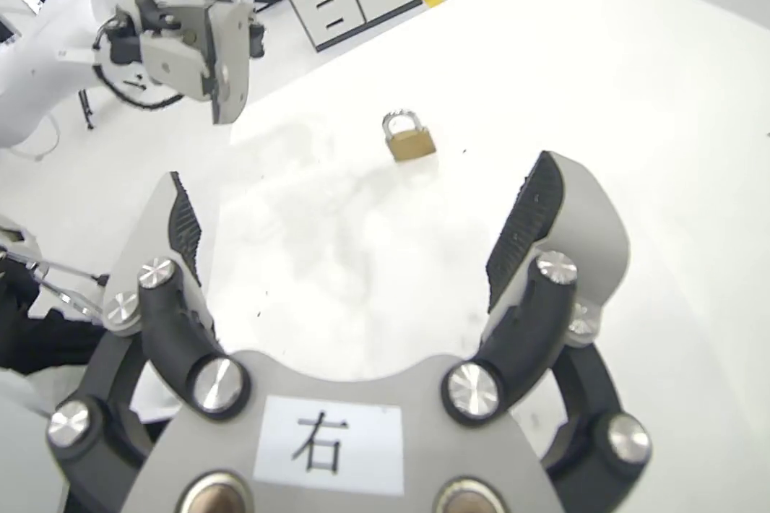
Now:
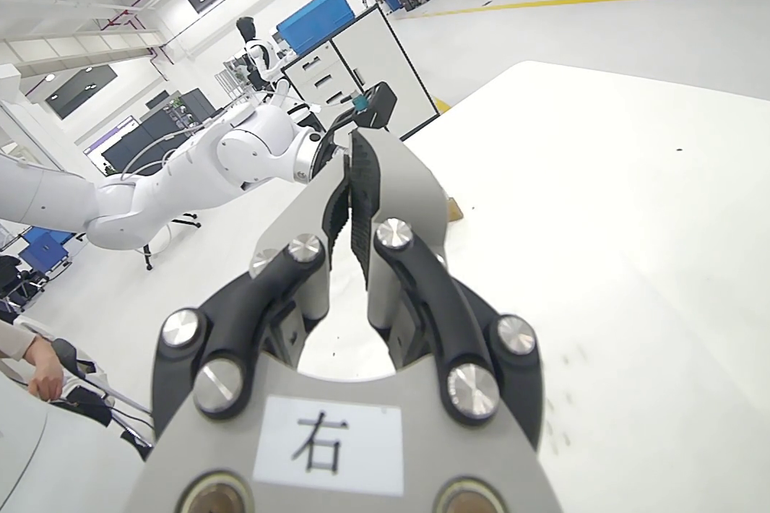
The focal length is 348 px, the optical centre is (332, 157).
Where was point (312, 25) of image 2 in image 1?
out of view
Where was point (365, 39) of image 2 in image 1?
out of view
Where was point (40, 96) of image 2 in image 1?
out of view
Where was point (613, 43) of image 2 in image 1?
out of view
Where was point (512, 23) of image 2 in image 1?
out of view
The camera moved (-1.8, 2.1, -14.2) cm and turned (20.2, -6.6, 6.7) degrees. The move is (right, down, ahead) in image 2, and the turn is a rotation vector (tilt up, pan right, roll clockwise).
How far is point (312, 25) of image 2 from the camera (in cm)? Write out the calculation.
Match in image 1: out of view, so can't triangulate
Depth ≈ 217.2 cm
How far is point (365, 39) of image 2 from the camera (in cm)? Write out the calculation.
Match in image 1: out of view, so can't triangulate
Depth ≈ 213.6 cm
